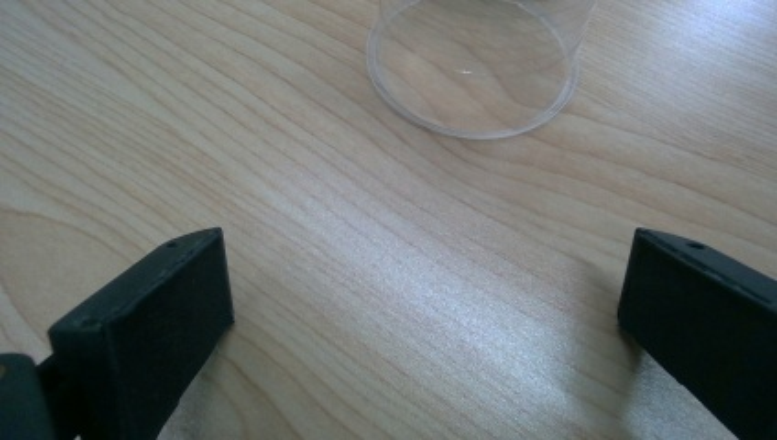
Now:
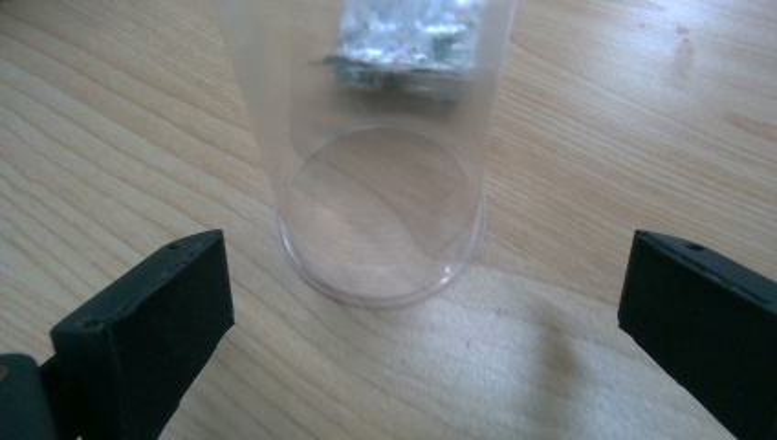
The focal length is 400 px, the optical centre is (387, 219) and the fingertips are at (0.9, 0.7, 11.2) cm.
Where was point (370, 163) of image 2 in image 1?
[459, 23]
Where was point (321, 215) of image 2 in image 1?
[410, 61]
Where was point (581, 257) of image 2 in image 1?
[674, 116]
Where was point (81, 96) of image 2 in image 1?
out of view
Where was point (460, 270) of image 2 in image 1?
[551, 115]
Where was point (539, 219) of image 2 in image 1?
[631, 81]
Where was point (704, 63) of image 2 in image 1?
out of view
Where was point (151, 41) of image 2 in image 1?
out of view
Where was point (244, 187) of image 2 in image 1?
[333, 34]
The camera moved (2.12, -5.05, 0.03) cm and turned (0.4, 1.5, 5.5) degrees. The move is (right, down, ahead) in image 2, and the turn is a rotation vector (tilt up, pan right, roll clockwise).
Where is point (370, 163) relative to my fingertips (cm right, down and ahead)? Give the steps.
In image 1: (459, 23)
Lens distortion: small
Without the rotation = (459, 23) rotated by (-0.4, -1.5, -5.5) degrees = (429, 22)
Disparity in y = 22 − 163 = -141 px
Pixels from centre = 22 − 219 = -197 px
Depth = (focal length × move down − pixels from centre × move ahead) / disparity = (400 × (-5.05) − (-197) × 0.03) / (-141) = (-2020 − (-5.91)) / (-141) = -2014.09 / (-141) = 14.3 cm
Right of the camera = (x − centre x) × depth / focal length = (370 − 387) × 14.3 / 400 = -0.6 cm
Down from the camera = (y − centre y) × depth / focal length = (163 − 219) × 14.3 / 400 = -2.0 cm
From the fingertips = (right, down, depth) − fingertips = (-0.6, -2.0, 14.3) − (0.9, 0.7, 11.2) = (-1.5, -2.7, 3.1) cm
Is that point where the fingertips would close? no
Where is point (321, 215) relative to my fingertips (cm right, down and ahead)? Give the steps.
In image 1: (410, 61)
Lens distortion: small
Without the rotation = (410, 61) rotated by (-0.4, -1.5, -5.5) degrees = (384, 63)
Disparity in y = 63 − 215 = -152 px
Pixels from centre = 63 − 219 = -156 px
Depth = (focal length × move down − pixels from centre × move ahead) / disparity = (400 × (-5.05) − (-156) × 0.03) / (-152) = (-2020 − (-4.68)) / (-152) = -2015.32 / (-152) = 13.3 cm
Right of the camera = (x − centre x) × depth / focal length = (321 − 387) × 13.3 / 400 = -2.2 cm
Down from the camera = (y − centre y) × depth / focal length = (215 − 219) × 13.3 / 400 = -0.1 cm
From the fingertips = (right, down, depth) − fingertips = (-2.2, -0.1, 13.3) − (0.9, 0.7, 11.2) = (-3.1, -0.8, 2.1) cm
Is that point where the fingertips would close? no
